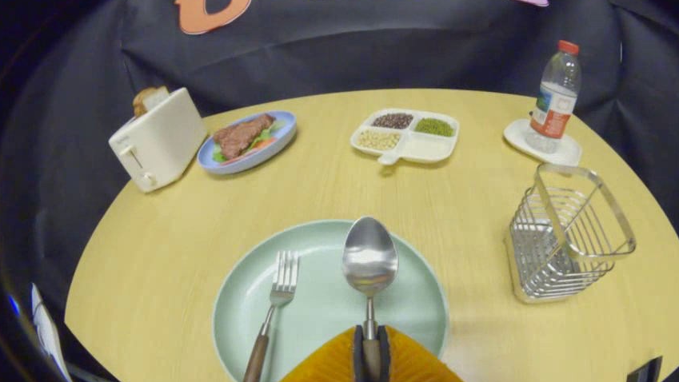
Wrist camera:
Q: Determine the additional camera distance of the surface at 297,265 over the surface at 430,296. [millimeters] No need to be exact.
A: ~60 millimeters
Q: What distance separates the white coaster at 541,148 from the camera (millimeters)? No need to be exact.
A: ~325 millimeters
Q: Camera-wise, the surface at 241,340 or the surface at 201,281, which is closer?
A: The surface at 241,340
